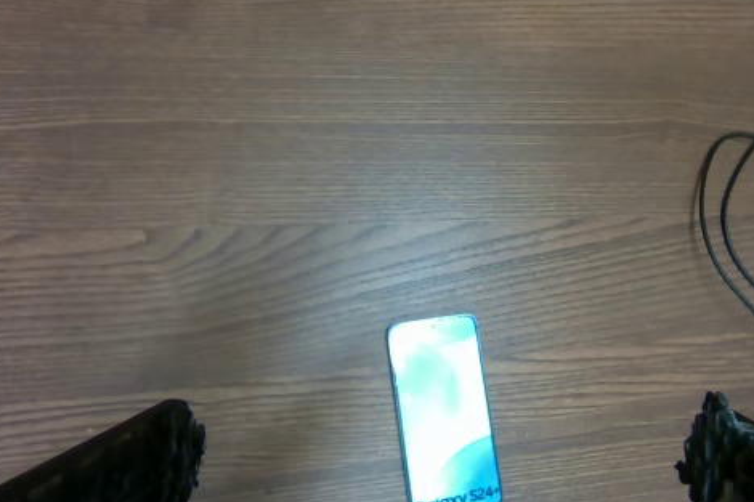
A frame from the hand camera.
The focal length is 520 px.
fingertips to the phone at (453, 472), forward component along the gripper's axis only? Answer: roughly 22.1 centimeters
Is the phone higher or lower than the gripper's aim point in the wrist camera, and by what distance? Answer: down by 27.0 centimeters
If I wanted my jaws lined up with the phone, how far would I slide sideways? Answer: right by 0.1 centimeters
